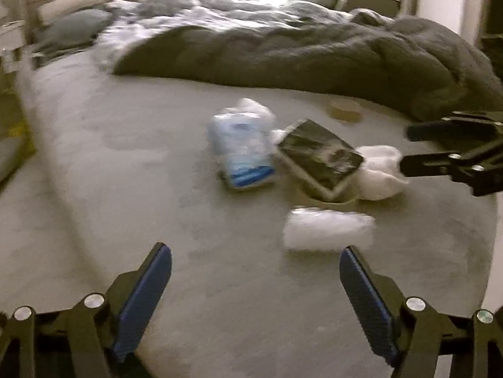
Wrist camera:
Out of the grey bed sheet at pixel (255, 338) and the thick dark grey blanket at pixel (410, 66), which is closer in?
the grey bed sheet
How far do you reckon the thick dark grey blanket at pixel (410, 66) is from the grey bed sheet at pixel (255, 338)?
0.402 metres
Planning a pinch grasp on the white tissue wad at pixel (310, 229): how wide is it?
0.030 metres
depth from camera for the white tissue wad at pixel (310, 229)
0.184 metres
